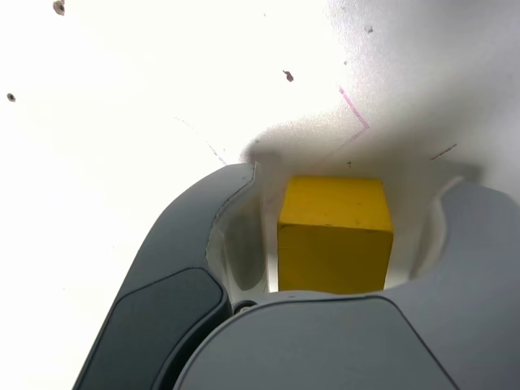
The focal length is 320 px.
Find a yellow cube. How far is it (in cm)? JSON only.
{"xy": [335, 235], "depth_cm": 11.0}
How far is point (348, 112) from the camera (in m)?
0.128
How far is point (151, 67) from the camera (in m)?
0.136
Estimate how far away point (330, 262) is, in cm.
11.4
